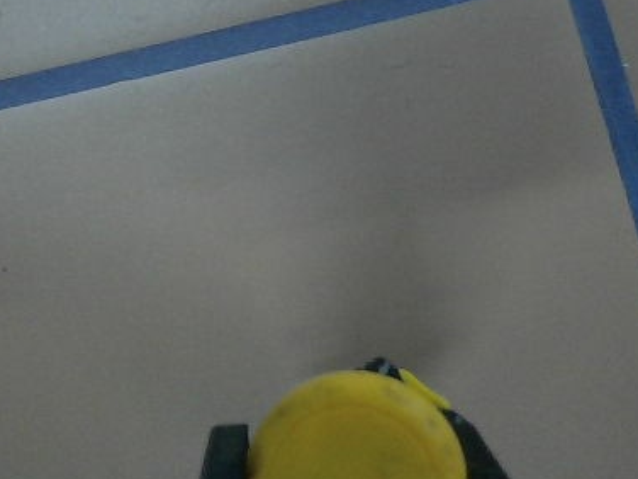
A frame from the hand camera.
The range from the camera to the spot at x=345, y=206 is 246 millimetres.
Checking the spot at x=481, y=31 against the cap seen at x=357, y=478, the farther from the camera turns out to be the spot at x=481, y=31.
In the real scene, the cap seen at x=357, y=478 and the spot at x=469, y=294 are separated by 115 millimetres, point to point.
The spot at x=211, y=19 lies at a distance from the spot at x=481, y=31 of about 87 millimetres.
